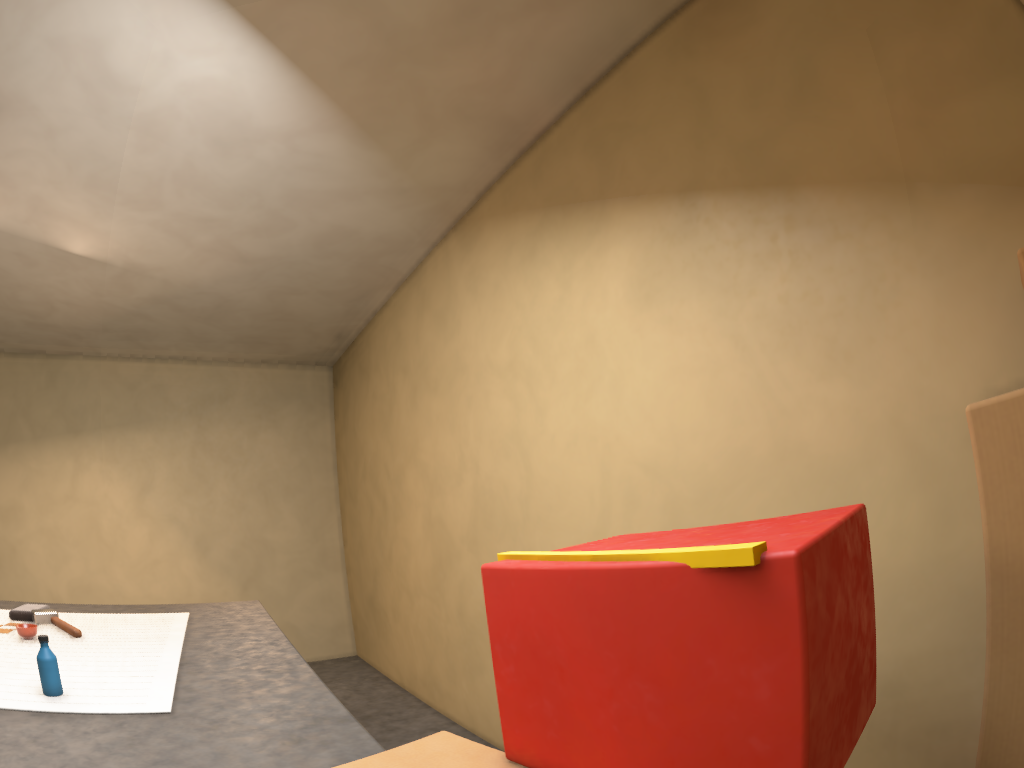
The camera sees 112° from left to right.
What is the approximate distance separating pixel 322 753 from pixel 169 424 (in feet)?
13.044

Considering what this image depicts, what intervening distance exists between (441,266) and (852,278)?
2169 millimetres

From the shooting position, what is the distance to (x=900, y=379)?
904 millimetres

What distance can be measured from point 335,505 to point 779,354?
162.77 inches

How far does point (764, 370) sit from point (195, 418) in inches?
170.82

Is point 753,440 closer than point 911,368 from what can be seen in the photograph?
No

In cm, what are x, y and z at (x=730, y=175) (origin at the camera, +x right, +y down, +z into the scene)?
(60.3, -57.5, 128.2)

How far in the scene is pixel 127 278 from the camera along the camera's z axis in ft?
8.299

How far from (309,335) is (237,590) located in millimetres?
2240

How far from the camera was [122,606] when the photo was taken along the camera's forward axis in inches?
87.56

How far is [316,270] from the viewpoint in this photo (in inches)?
115.41

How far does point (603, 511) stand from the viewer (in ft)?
5.509

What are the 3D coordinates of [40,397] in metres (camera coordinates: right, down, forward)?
(-3.979, 0.114, 3.158)

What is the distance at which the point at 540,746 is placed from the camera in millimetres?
676

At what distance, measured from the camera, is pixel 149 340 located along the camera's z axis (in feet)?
11.359

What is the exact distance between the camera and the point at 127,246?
2.227 metres

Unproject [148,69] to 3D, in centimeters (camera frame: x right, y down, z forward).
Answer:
(-124.2, -107.4, 125.7)

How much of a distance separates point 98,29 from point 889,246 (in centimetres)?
229.7

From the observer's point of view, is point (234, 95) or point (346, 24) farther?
point (234, 95)

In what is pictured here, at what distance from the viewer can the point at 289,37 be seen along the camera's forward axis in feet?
4.360

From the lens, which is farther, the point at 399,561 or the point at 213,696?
the point at 399,561

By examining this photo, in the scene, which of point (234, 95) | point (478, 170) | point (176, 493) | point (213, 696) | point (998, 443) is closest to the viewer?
point (998, 443)

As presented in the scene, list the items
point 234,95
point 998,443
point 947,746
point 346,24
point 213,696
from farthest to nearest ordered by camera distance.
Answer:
point 234,95 > point 346,24 > point 213,696 > point 947,746 > point 998,443
